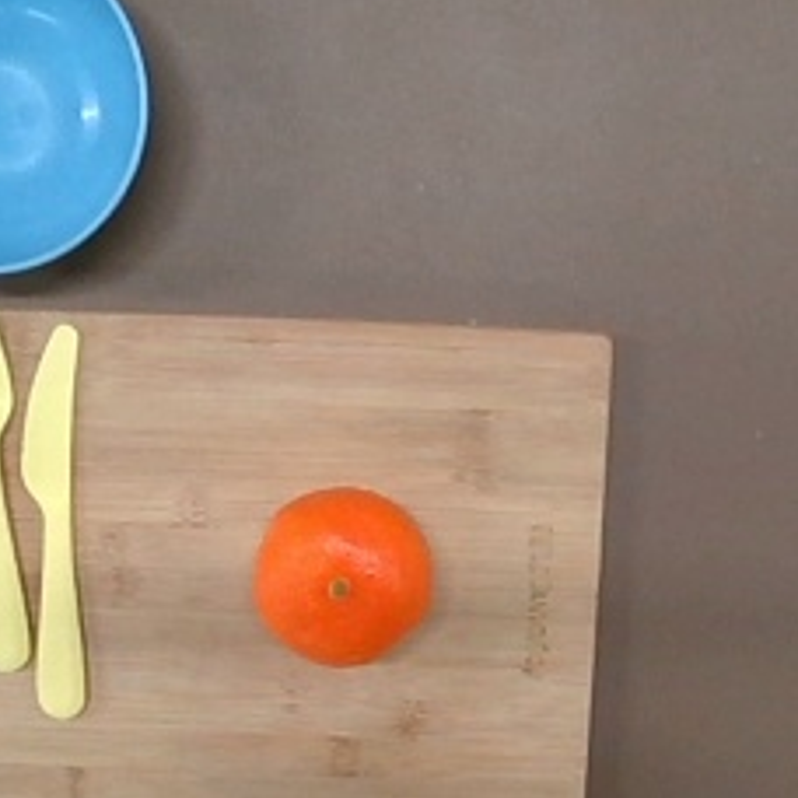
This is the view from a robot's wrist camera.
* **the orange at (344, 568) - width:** 7.1 centimeters
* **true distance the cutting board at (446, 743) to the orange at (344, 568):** 11.6 centimeters
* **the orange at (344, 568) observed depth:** 54.3 centimeters
